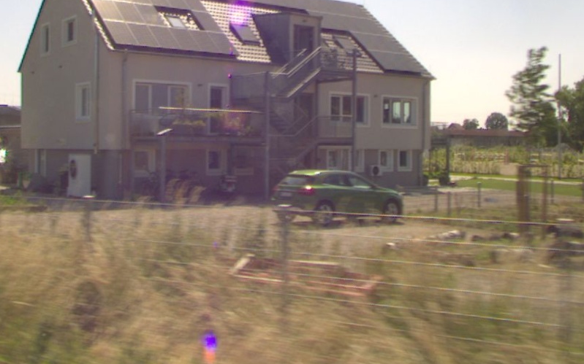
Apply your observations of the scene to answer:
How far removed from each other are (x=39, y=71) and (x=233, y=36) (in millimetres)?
9882

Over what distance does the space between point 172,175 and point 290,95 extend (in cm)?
635

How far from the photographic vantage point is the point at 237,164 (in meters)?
31.7

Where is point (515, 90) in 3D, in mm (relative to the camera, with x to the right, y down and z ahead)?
(5060, -2043, 16898)

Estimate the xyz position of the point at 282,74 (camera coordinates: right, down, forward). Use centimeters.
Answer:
(-42, -442, 3060)

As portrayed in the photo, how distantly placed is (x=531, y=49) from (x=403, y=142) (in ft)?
75.0

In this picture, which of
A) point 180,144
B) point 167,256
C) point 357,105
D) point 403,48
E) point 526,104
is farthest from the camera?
point 403,48

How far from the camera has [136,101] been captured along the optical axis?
28.9 meters

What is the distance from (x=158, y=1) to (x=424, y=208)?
14.9 metres

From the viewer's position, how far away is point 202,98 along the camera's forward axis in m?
31.0

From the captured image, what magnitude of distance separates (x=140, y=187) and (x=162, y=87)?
23.2 ft

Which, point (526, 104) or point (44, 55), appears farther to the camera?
point (44, 55)

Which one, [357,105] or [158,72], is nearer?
[158,72]

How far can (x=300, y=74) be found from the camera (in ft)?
109

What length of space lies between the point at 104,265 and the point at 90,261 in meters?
0.17

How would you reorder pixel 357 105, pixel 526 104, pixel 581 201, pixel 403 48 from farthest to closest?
1. pixel 403 48
2. pixel 357 105
3. pixel 581 201
4. pixel 526 104

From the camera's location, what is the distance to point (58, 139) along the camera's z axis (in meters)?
32.5

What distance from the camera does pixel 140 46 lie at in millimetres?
28872

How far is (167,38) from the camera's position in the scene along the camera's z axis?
99.3 feet

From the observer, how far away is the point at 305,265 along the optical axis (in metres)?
8.85

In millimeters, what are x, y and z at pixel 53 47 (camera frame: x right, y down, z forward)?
(-11322, -6117, 32890)

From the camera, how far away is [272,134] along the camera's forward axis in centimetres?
3363
